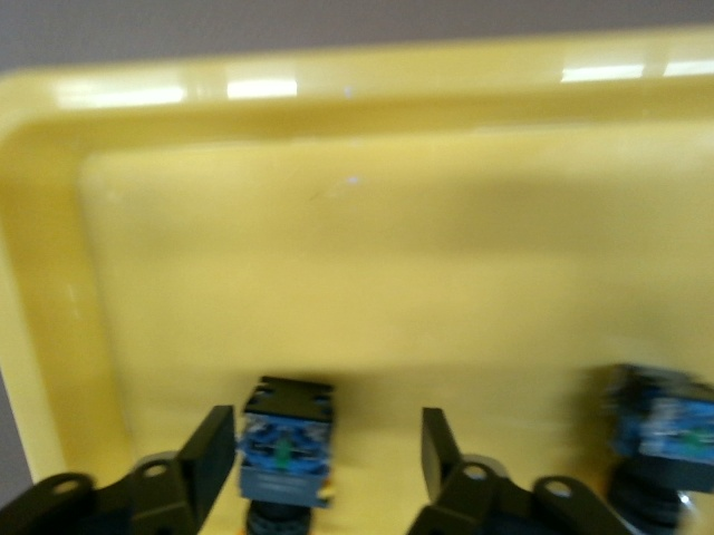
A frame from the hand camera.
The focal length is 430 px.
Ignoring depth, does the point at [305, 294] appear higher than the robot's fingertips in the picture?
yes
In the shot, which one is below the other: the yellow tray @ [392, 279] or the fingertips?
the fingertips
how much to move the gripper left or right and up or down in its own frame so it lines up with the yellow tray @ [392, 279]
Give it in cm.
right 2.4 cm, then up 5.4 cm
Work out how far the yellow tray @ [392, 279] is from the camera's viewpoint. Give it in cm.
~17.5 cm
